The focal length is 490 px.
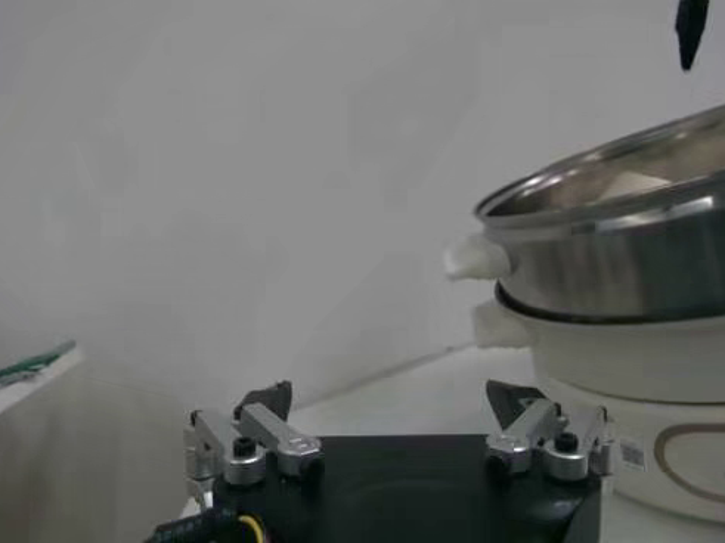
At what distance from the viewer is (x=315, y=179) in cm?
66.8

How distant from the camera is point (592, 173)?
0.48 m

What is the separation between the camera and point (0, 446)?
2.460 feet

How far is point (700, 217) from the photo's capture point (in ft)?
0.79

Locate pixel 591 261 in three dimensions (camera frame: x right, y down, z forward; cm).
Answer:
(13.1, -0.5, 27.9)

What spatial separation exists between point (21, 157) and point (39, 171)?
0.097ft

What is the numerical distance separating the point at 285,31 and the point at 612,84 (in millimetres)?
429

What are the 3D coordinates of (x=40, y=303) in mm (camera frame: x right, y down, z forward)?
(-471, 47, 704)

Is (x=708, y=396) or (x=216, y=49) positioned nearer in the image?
(x=708, y=396)

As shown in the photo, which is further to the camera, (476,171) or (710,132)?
(476,171)

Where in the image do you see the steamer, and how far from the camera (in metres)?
(671, 251), 0.251 metres

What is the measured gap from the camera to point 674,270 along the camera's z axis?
0.25m

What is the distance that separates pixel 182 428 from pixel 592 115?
74.1cm

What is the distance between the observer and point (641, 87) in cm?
63.4

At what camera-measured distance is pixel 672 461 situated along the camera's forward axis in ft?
0.94

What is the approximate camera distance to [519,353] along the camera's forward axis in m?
0.63

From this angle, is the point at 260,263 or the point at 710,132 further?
the point at 260,263

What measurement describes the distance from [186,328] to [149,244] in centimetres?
13.2
